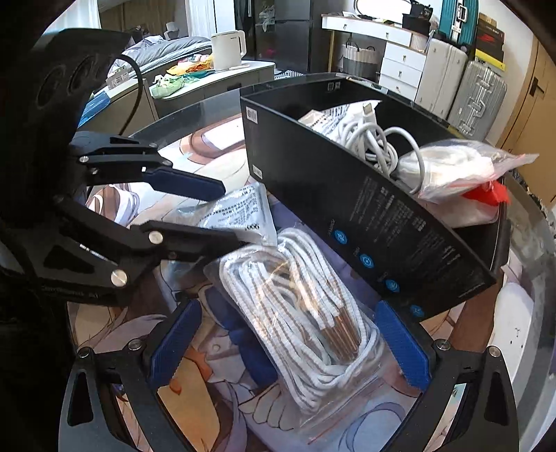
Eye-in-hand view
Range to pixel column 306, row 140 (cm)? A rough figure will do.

Roughly 10 centimeters.

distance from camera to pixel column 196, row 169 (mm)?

Roughly 183 millimeters.

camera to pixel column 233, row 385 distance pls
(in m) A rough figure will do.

Roughly 0.09 meters.

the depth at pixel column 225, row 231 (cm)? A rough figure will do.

Roughly 11 centimeters.

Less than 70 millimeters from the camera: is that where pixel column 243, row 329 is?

No.

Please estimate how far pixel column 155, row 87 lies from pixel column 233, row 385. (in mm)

Roughly 969 millimeters.

